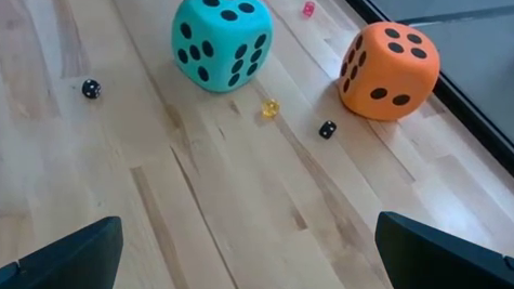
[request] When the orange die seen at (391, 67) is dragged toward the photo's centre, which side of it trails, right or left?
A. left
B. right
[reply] B.
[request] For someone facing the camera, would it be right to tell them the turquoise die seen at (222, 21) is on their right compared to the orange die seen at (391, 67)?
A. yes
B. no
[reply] A.
